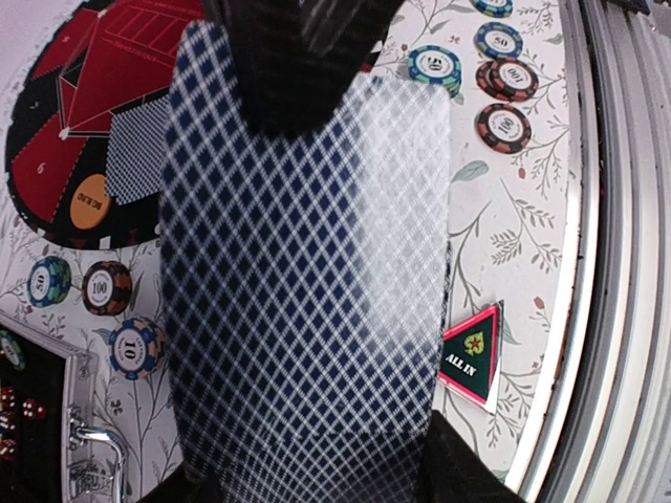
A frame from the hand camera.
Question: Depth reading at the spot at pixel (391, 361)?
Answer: 7.3 cm.

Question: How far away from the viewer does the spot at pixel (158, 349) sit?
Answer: 20.4 cm.

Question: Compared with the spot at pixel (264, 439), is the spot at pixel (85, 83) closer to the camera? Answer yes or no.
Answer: No.

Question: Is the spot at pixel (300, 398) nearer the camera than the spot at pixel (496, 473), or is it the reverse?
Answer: The spot at pixel (300, 398).

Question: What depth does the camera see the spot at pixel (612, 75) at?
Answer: 22.8 cm.

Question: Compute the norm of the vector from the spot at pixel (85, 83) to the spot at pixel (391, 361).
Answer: 41.2 cm.

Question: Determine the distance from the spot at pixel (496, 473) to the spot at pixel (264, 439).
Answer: 18.4 cm.

